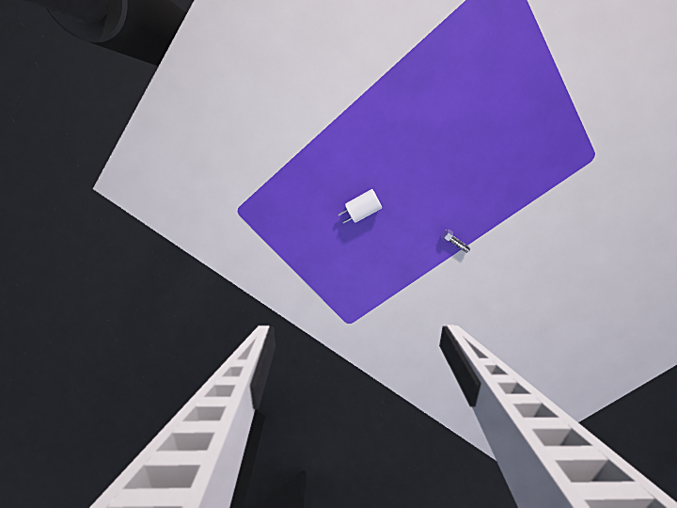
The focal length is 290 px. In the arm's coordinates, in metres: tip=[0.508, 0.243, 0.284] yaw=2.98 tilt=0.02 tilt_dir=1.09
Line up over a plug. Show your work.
Plug: pixel (362, 206)
Going straight down, the gripper lands at: (342, 188)
Error right in the image ≈ 0.026 m
Error up in the image ≈ -0.018 m
Image right, in the arm's axes = (cos(yaw), sin(yaw)) = (cos(2.98), sin(2.98)) = (-0.987, 0.161)
Image up, in the arm's axes = (-sin(yaw), cos(yaw)) = (-0.161, -0.987)
Move = error right × image right + error up × image up = 0.026 × (-0.987, 0.161) + (-0.018) × (-0.161, -0.987) = (-0.023, 0.022) m
Target = tip + move = (0.508, 0.243) + (-0.023, 0.022) = (0.485, 0.265) m
Distance to move = √((-0.023)² + 0.022²) = 0.032 m
Lined up before the move (within 0.02 m)? 0.032 ≥ 0.02, so no
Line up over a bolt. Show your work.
Bolt: pixel (454, 240)
Going straight down, the gripper lands at: (342, 188)
Error right in the image ≈ 0.161 m
Error up in the image ≈ -0.070 m
Image right, in the arm's axes = (cos(yaw), sin(yaw)) = (cos(2.98), sin(2.98)) = (-0.987, 0.161)
Image up, in the arm's axes = (-sin(yaw), cos(yaw)) = (-0.161, -0.987)
Move = error right × image right + error up × image up = 0.161 × (-0.987, 0.161) + (-0.070) × (-0.161, -0.987) = (-0.148, 0.095) m
Target = tip + move = (0.508, 0.243) + (-0.148, 0.095) = (0.360, 0.338) m
Distance to move = √((-0.148)² + 0.095²) = 0.176 m
Lined up before the move (within 0.02 m)? 0.176 ≥ 0.02, so no
